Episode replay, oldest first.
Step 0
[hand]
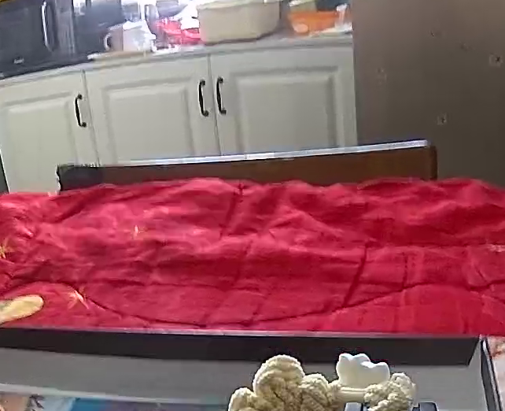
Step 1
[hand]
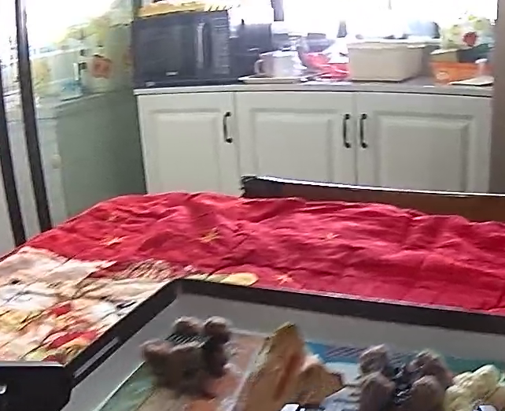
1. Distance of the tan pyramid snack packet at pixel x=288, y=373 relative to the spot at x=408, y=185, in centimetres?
159
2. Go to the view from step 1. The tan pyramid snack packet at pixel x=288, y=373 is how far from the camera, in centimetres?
33
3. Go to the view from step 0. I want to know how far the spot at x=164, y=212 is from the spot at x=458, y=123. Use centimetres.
92
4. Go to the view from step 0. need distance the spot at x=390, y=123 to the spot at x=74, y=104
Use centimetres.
111
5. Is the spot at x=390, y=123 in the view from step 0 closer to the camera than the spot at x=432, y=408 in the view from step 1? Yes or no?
no
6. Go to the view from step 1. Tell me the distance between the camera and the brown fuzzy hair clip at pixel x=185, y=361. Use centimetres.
36
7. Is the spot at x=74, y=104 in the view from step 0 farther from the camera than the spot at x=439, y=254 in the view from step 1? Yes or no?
yes
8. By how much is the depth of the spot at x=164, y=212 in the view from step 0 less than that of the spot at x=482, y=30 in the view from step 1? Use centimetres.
129
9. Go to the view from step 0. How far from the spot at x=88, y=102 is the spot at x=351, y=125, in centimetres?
87
